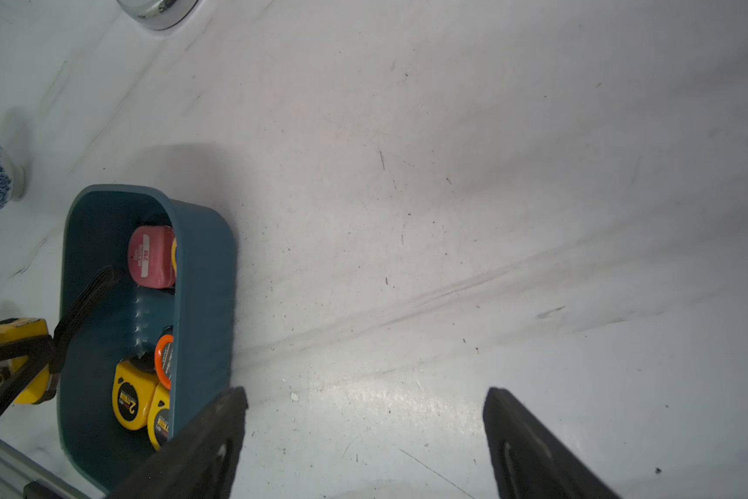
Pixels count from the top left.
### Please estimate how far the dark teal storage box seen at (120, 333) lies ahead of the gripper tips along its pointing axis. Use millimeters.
176 mm

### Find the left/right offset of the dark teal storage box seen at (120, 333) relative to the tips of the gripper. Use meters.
Left by 0.267 m

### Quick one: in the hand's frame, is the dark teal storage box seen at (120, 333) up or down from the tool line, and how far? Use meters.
Down by 0.139 m

